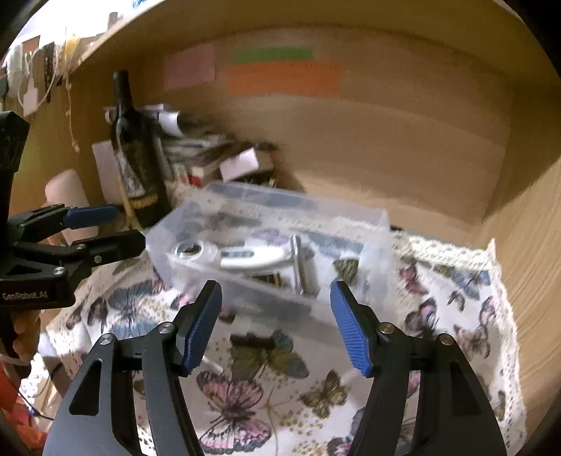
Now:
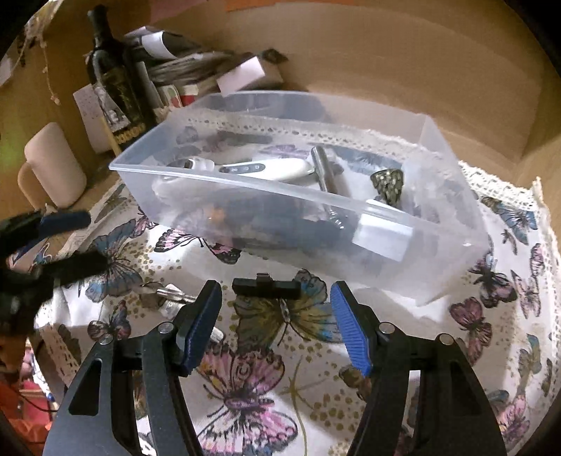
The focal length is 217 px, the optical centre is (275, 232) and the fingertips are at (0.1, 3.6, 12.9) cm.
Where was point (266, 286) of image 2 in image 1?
[252, 340]
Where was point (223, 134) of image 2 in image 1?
[222, 215]
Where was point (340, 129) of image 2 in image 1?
[316, 217]
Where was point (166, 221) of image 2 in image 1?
[178, 286]
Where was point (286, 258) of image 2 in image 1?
[266, 322]
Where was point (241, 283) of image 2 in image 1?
[235, 338]
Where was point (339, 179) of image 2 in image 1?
[309, 264]
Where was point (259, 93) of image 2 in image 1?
[252, 189]
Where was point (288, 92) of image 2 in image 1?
[273, 190]
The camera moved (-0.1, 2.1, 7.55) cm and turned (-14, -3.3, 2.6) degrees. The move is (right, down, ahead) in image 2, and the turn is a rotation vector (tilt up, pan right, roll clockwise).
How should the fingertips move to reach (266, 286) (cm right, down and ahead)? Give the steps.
In image 1: (252, 340)
Lens distortion: small
Without the rotation = (252, 340) rotated by (14, 3.3, -2.6) degrees = (269, 280)
Parallax in y = 280 - 286 = -6 px, too small to triangulate
Depth by eye ≈ 13.1 cm
Right of the camera = (x - centre x) * depth / focal length = (266 - 275) * 13.1 / 217 = -0.5 cm
Down from the camera = (y - centre y) * depth / focal length = (286 - 232) * 13.1 / 217 = 3.3 cm
From the fingertips = (right, down, depth) - fingertips = (-0.5, 3.3, 13.1) - (0.1, 3.6, 12.9) = (-0.6, -0.3, 0.2) cm
Is that point where the fingertips would close? yes
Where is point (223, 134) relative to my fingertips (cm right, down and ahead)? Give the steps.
In image 1: (222, 215)
Lens distortion: too large to triangulate
Depth by eye ≈ 26.8 cm
Right of the camera ≈ -7.0 cm
Down from the camera ≈ -13.3 cm
From the fingertips = (right, down, depth) - fingertips = (-7.0, -13.3, 26.8) - (0.1, 3.6, 12.9) = (-7.1, -16.9, 13.9) cm
Is that point where the fingertips would close? no
